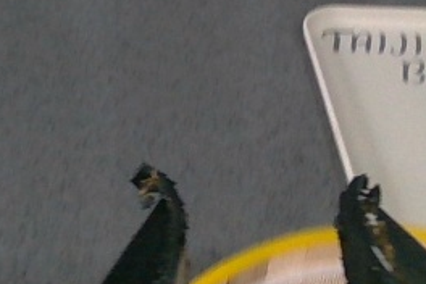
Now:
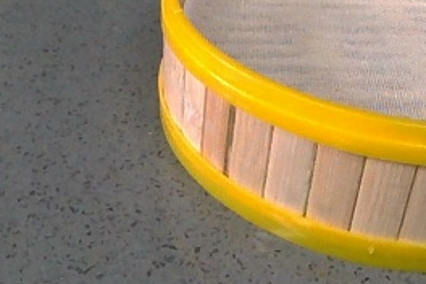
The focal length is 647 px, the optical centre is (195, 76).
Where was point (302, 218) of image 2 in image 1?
out of view
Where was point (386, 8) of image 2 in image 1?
out of view
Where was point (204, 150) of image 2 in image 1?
out of view
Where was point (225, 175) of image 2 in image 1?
out of view
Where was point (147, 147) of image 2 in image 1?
out of view
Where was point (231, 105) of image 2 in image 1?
out of view
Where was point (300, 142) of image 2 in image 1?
out of view
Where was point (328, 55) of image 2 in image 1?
out of view
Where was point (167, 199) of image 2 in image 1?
out of view
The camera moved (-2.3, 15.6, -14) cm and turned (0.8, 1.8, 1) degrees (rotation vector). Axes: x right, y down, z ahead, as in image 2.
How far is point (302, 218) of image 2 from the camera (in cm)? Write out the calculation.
In image 1: out of view, so can't triangulate
Depth by eye: about 24.6 cm
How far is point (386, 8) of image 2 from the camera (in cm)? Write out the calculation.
In image 1: out of view, so can't triangulate
Depth by eye: about 37.7 cm
